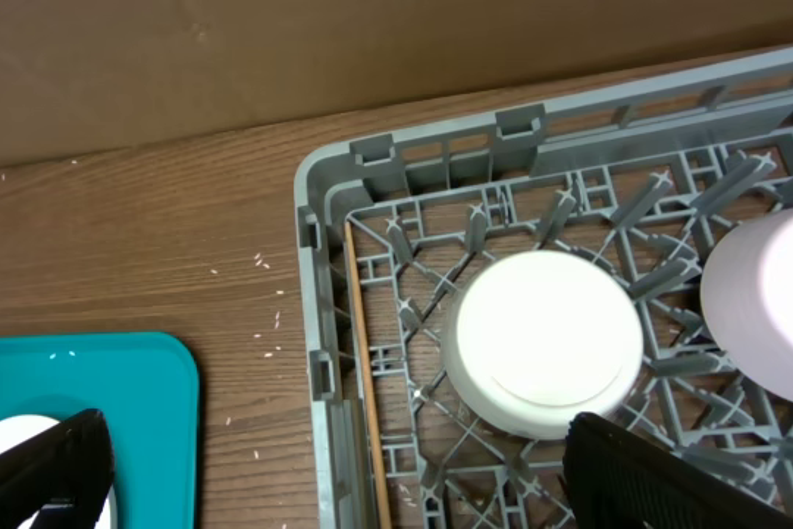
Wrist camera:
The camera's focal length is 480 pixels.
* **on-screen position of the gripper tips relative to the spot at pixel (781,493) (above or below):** above
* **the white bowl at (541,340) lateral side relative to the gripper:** right
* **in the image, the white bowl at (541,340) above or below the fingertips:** above
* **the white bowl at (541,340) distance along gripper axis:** 15.1 cm
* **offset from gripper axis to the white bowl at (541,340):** right 11.3 cm, down 7.8 cm
